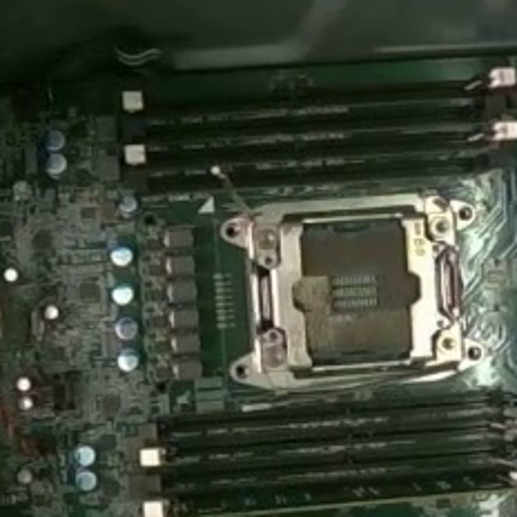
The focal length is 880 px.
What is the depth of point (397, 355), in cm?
35.0
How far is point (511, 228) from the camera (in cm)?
35.1
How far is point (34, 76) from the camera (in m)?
0.334
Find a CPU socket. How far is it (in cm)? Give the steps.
Position in the image: (353, 295)
Opposite edges: (250, 297), (459, 284)
Size in pixels = √((459 - 250)² + (297 - 284)²) = 209 px
True size ≈ 8.4 cm
Depth = focal length × true size / size in pixels = 880 × 8.4 / 209 = 35.4 cm
